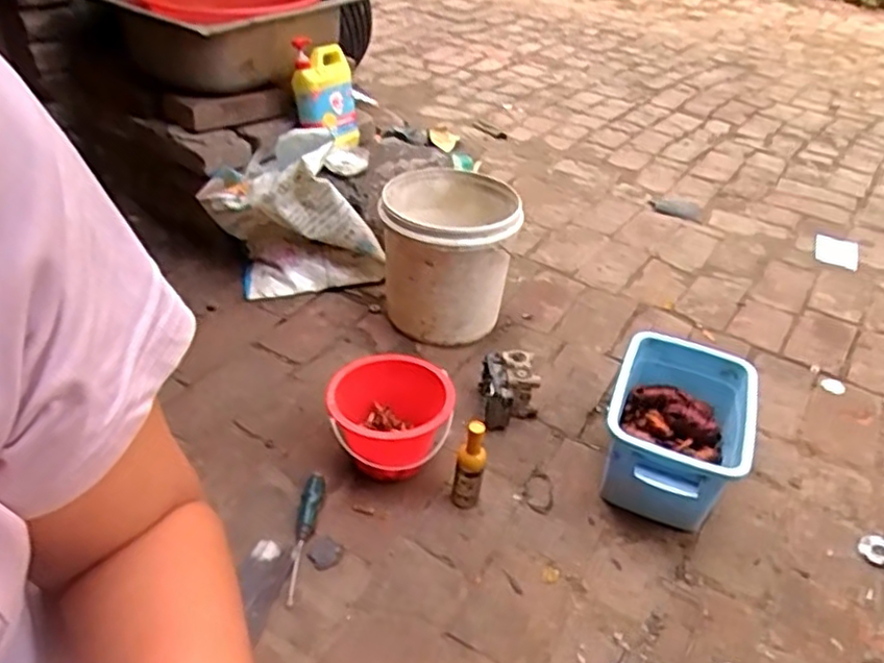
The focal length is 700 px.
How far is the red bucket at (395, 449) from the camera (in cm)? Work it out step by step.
Endpoints: (325, 406), (455, 406)
True size: about 20.2 cm
Size in the image = 455 - 325 = 130 px
Distance = focal length * true size / size in the image = 700 * 20.2 / 130 = 108.8 cm
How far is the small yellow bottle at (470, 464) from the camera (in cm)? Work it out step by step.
Endpoints: (478, 419), (463, 508)
True size: about 12.8 cm
Size in the image = sqrt((478 - 463)^2 + (508 - 419)^2) = 90 px
Distance = focal length * true size / size in the image = 700 * 12.8 / 90 = 99.6 cm
